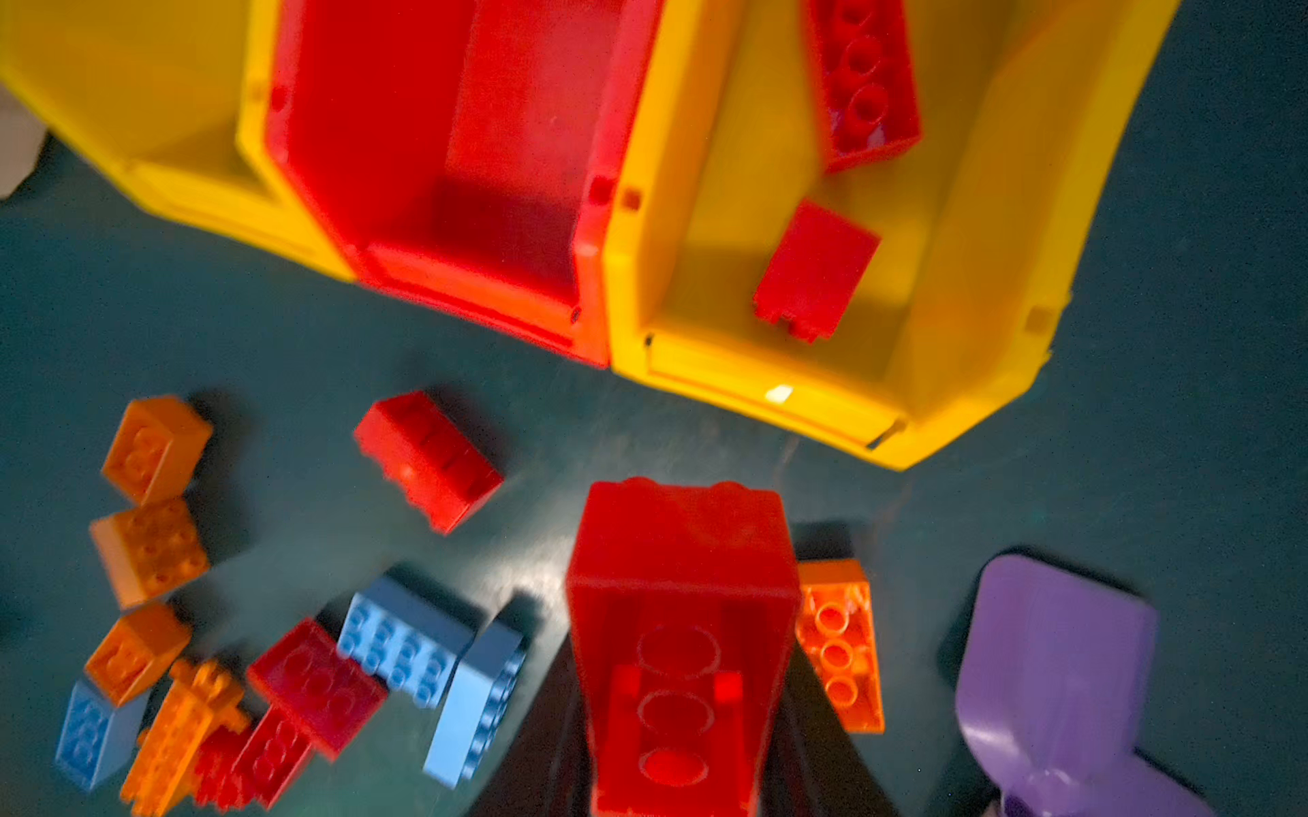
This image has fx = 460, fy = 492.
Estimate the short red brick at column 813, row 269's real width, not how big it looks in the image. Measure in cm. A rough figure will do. about 3 cm
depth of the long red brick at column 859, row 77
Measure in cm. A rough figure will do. about 17 cm
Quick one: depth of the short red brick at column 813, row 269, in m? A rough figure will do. about 0.17 m
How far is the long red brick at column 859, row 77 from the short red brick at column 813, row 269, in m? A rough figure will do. about 0.07 m
